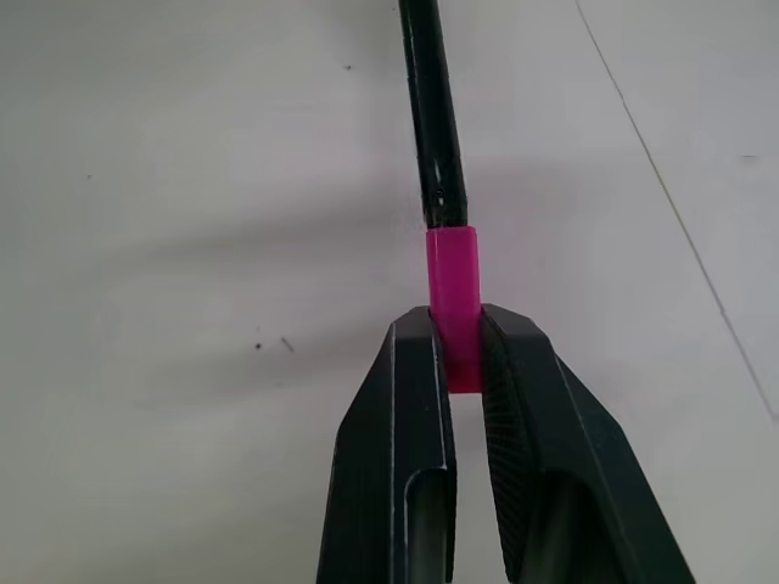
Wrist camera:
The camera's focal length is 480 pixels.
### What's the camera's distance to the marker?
About 9.4 cm

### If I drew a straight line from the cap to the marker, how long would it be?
About 3.3 cm

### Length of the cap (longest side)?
About 3.1 cm

